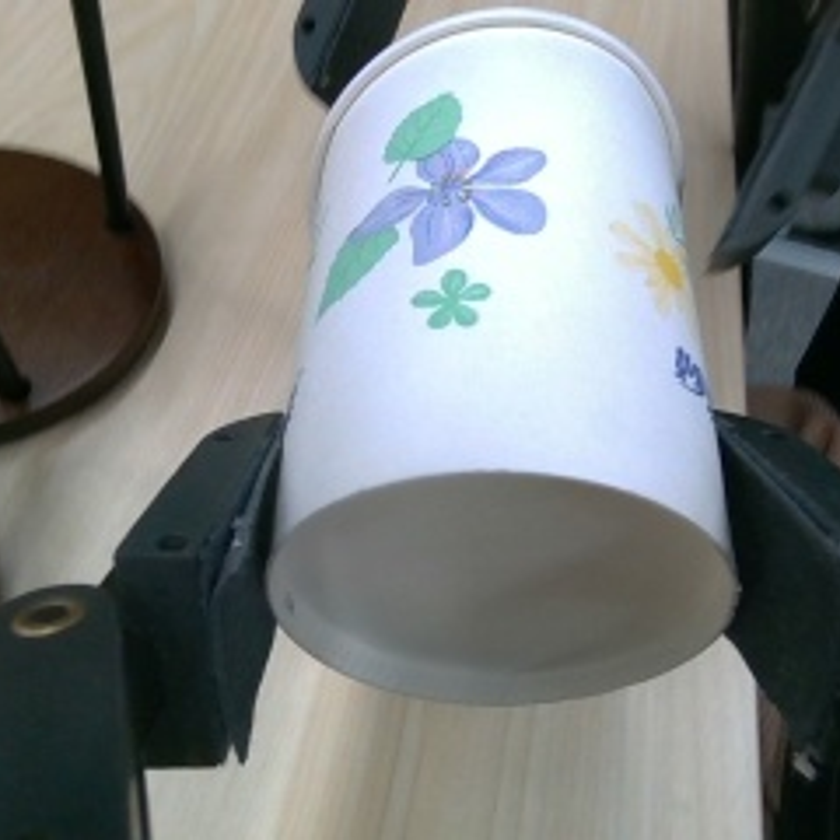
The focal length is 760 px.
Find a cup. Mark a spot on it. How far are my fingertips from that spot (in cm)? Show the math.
Where the fingertips would meet: at (485, 470), depth ≈ 11.4 cm
Cup: at (502, 404), depth ≈ 6.7 cm
Ahead = object depth − fingertip depth = 6.7 − 11.4 = -4.7 cm
Right of the fingertips ≈ -0.2 cm
Down from the fingertips ≈ -0.9 cm
Total distance = √(ahead² + right² + down²) = √((-4.7)² + (-0.2)² + (-0.9)²) = 4.8 cm
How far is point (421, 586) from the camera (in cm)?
7.7
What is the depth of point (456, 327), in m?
0.072
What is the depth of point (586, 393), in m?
0.068
